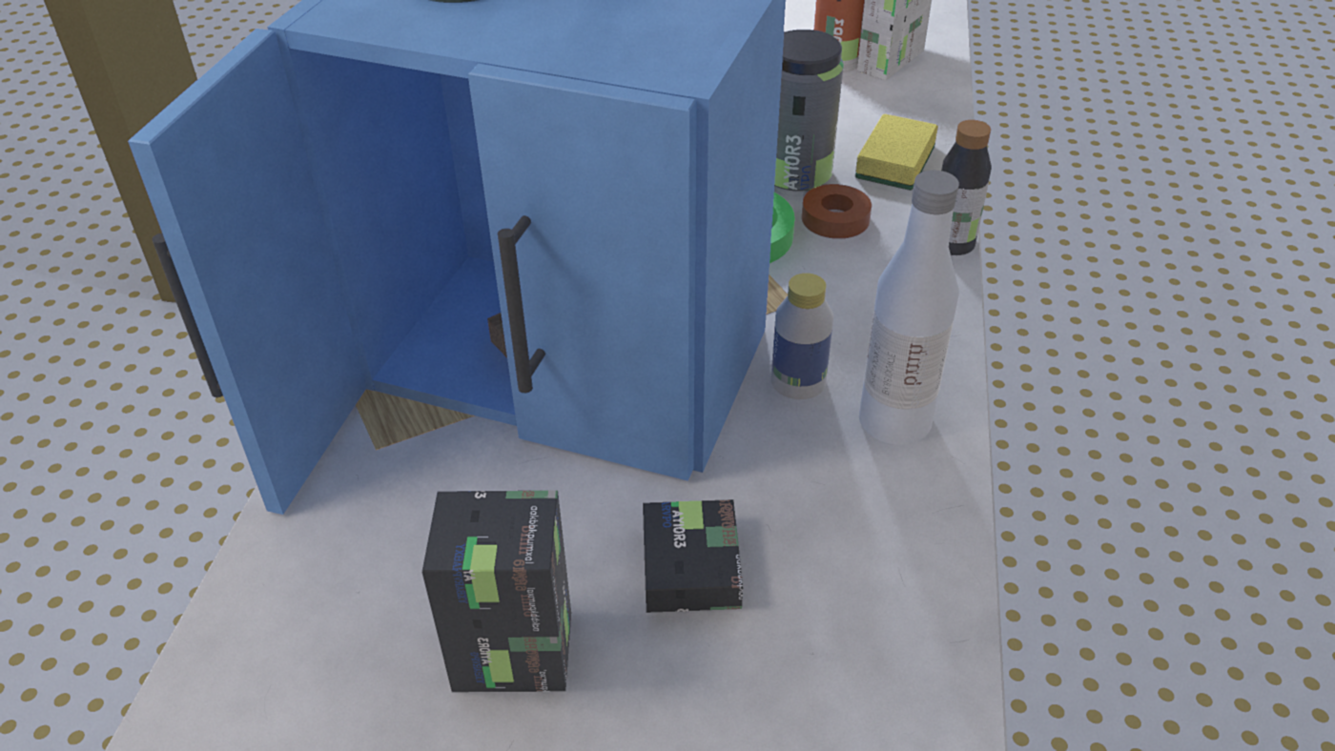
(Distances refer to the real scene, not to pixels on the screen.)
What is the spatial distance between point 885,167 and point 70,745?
1.38 m

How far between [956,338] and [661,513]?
1.134 feet

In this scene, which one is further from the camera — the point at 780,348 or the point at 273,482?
the point at 780,348

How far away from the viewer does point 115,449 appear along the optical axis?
2.07 m

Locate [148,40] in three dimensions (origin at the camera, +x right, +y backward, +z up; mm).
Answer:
(-954, -2123, 616)

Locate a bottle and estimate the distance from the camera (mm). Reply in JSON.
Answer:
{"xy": [971, 180], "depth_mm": 1061}

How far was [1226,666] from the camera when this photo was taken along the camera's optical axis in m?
1.72

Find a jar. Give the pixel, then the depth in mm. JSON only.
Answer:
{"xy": [808, 109], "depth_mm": 1132}

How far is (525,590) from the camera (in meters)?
0.69

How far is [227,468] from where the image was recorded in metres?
2.04

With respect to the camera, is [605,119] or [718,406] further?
[718,406]

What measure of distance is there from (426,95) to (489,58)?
248 mm

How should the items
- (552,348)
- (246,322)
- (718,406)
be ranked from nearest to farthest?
(246,322) < (552,348) < (718,406)

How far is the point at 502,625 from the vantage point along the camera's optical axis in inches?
28.30

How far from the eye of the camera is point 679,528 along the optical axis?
2.750ft

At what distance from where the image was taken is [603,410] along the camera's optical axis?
882mm

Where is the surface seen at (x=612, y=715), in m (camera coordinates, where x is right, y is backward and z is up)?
(-0.036, -0.757, -0.223)

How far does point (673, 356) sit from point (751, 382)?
0.18 meters

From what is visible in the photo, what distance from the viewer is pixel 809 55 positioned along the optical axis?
1.11m
